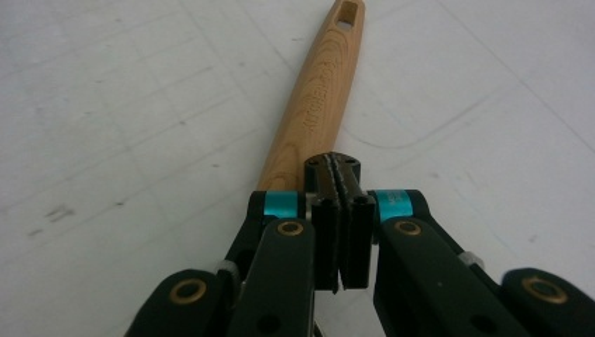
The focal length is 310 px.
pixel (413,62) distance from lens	0.151 metres
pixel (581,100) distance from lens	0.151 metres
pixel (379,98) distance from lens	0.141 metres
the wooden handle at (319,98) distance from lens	0.111 metres
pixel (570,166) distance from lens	0.136 metres
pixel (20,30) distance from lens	0.139 metres
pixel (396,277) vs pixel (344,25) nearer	Pixel (396,277)
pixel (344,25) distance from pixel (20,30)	0.149 metres
